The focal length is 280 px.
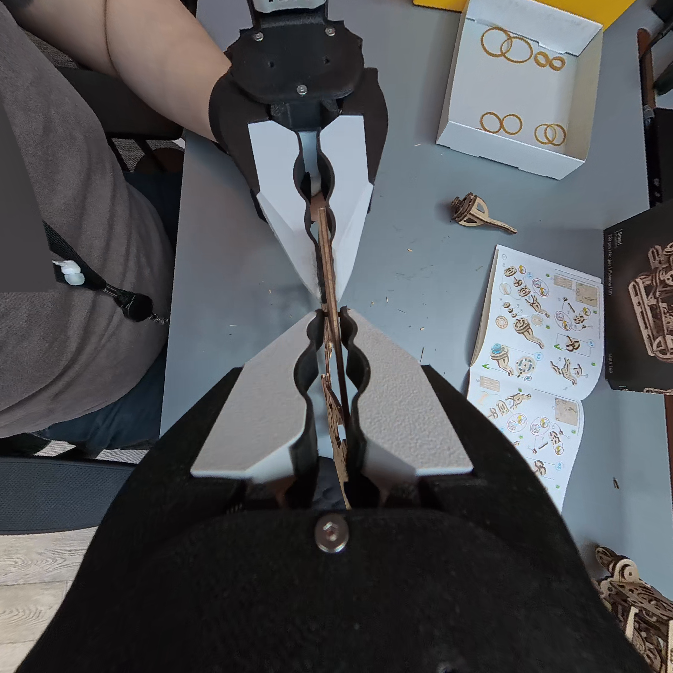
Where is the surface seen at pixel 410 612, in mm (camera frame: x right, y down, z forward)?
(11, 41, 41)

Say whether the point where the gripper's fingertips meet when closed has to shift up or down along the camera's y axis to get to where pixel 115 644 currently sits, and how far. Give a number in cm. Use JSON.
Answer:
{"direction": "down", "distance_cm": 5.6}

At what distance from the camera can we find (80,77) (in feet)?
1.333

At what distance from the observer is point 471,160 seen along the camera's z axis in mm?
348

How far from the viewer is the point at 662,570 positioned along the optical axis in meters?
0.324

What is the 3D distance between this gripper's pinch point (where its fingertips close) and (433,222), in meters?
0.249

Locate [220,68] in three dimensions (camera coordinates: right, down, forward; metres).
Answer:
(-0.104, -0.240, 0.253)

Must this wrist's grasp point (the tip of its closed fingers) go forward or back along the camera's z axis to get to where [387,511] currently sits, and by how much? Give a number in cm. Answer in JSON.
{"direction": "back", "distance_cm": 10.0}

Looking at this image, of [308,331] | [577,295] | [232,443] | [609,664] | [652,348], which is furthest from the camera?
[577,295]

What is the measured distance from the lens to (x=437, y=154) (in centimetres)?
34.4

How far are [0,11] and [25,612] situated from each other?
1.456m

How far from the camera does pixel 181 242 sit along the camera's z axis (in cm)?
30.3

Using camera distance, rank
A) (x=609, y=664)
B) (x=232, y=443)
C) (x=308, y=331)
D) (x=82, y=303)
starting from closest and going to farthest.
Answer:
1. (x=609, y=664)
2. (x=232, y=443)
3. (x=308, y=331)
4. (x=82, y=303)

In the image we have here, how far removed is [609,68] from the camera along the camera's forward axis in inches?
15.00

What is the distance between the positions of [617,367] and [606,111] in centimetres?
33.8

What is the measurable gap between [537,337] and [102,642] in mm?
383

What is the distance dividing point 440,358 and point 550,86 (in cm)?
38.7

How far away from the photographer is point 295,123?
6.48 inches

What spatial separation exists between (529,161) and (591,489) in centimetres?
39.1

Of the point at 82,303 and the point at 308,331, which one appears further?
the point at 82,303

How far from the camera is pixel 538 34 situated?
0.362m

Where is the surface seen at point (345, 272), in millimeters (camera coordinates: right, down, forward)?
(5, -33, 147)

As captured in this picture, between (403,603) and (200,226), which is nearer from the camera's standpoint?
(403,603)

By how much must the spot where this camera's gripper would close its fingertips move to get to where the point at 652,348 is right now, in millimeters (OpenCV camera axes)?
(330, 25, 140)

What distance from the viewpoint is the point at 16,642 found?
33.64 inches

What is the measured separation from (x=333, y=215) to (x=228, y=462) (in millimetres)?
123

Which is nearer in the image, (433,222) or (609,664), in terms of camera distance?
(609,664)
